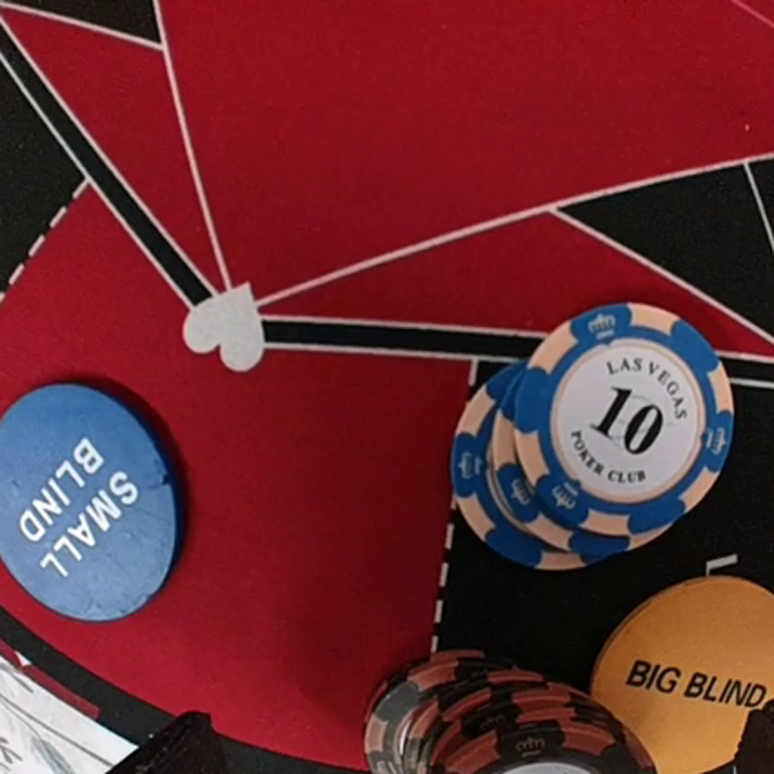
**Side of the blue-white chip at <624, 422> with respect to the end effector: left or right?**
right

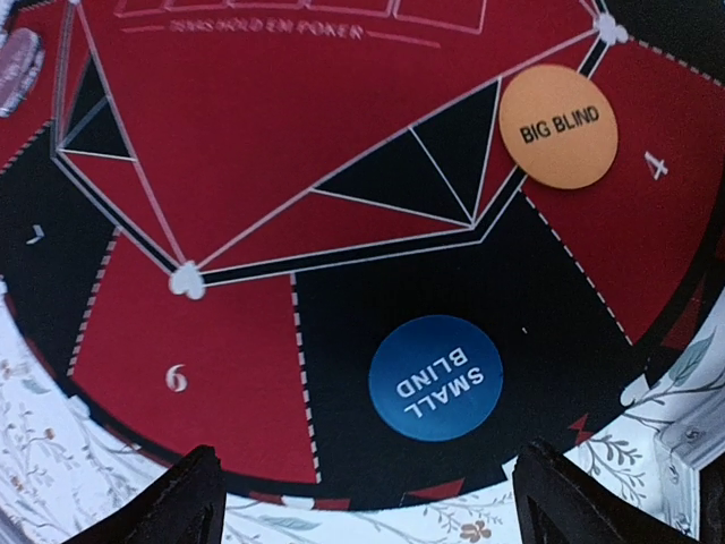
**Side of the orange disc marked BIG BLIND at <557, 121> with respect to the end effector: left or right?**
right

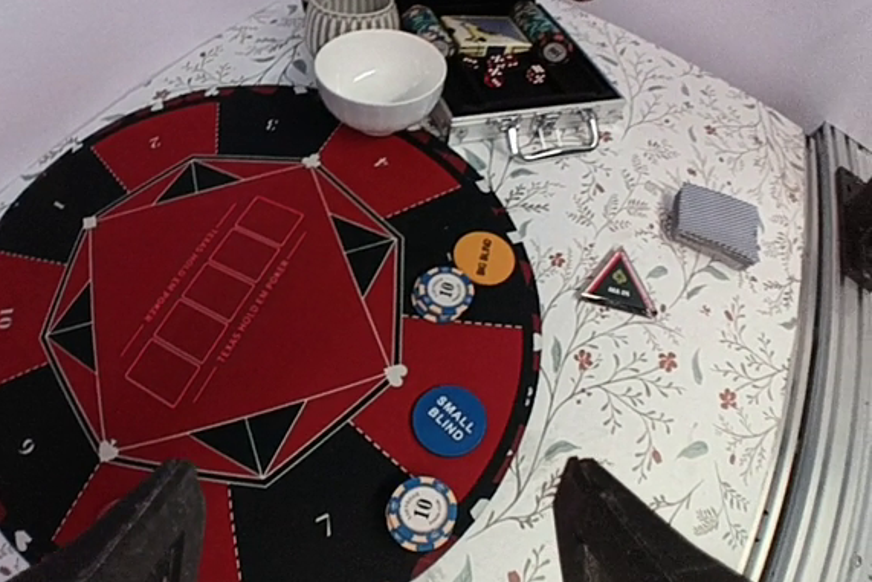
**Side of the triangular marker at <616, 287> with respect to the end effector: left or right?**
right

